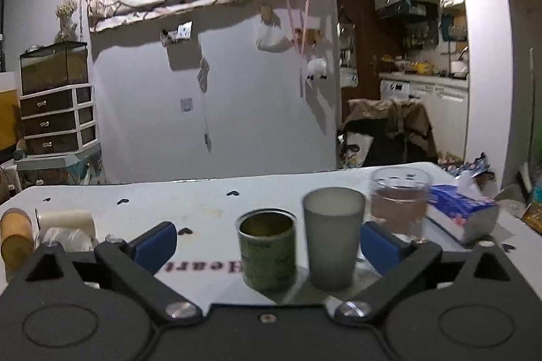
Planning a pinch grasp on the green can at [268, 249]: how wide is it? (Unit: millimeters) Answer: 65 mm.
Any idea how far the green can at [268, 249] is from the tissue pack at [460, 209]? (Unit: millimeters) Answer: 284 mm.
